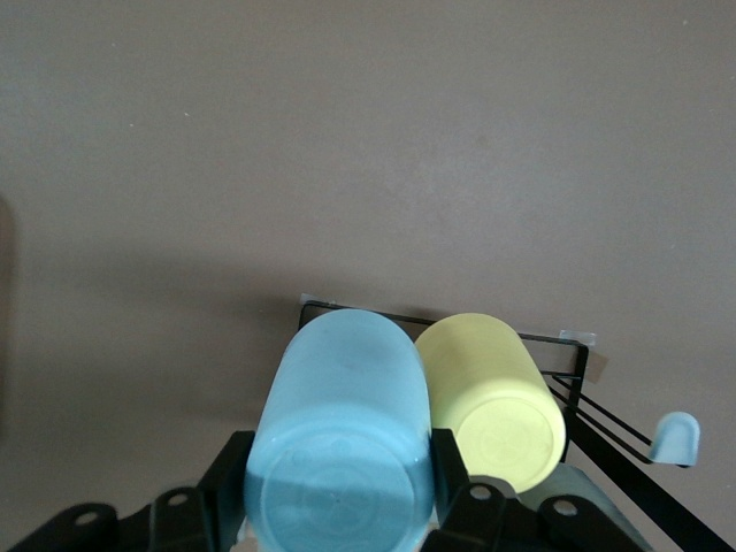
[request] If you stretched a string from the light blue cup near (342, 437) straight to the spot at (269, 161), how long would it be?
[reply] My estimate is 256 millimetres.
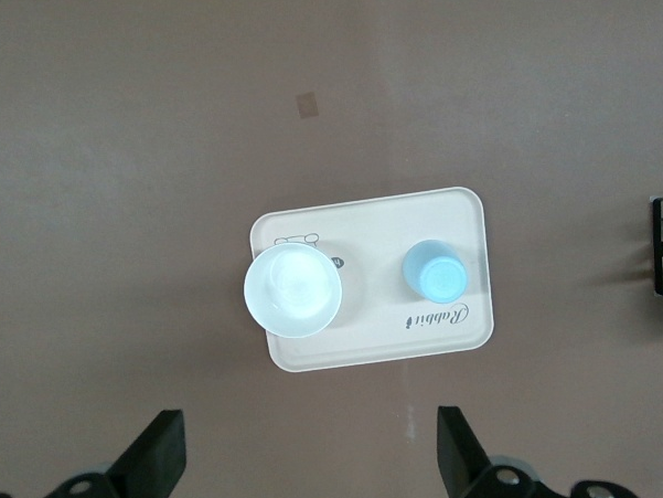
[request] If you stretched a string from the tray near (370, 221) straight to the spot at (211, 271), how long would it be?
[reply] My estimate is 223 millimetres.
